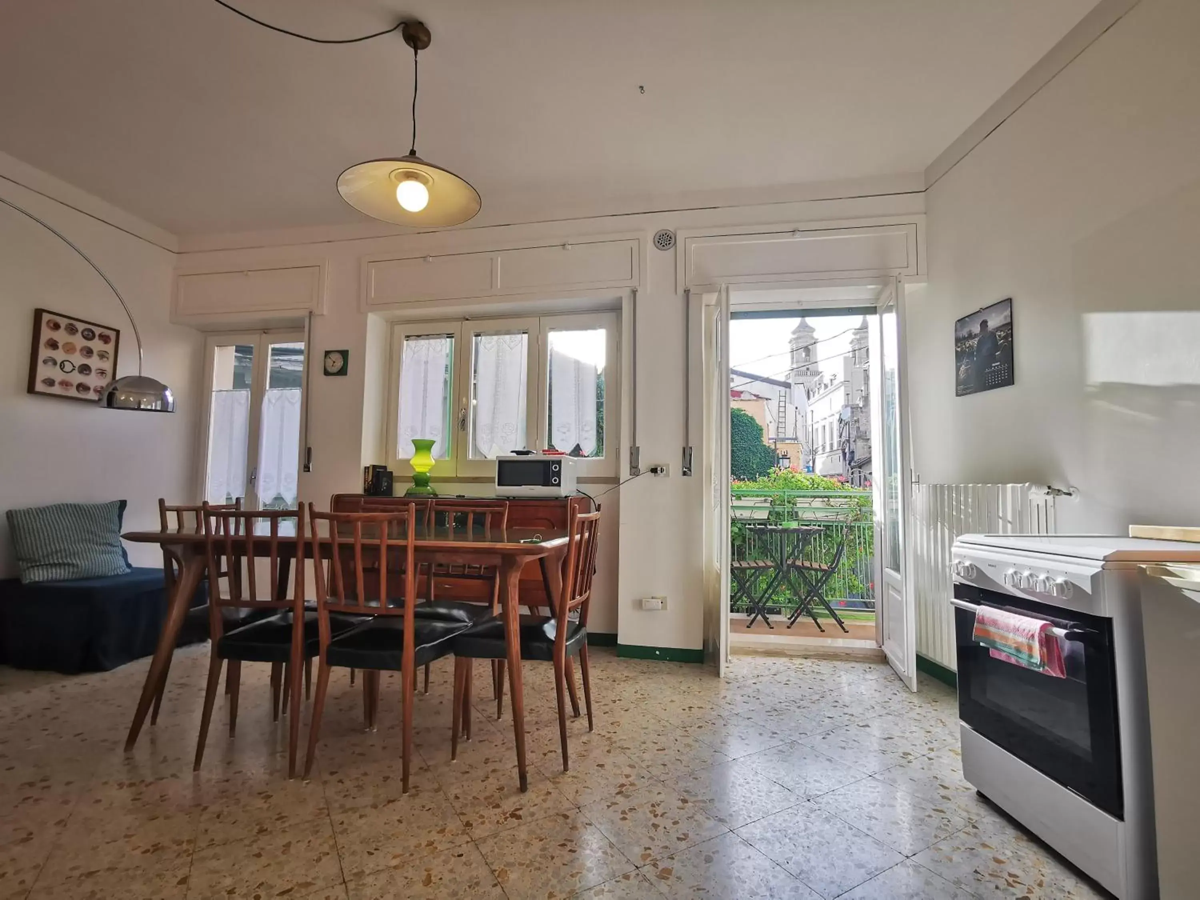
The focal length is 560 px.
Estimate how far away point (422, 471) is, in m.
3.576
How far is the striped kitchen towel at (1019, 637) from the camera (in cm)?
154.1
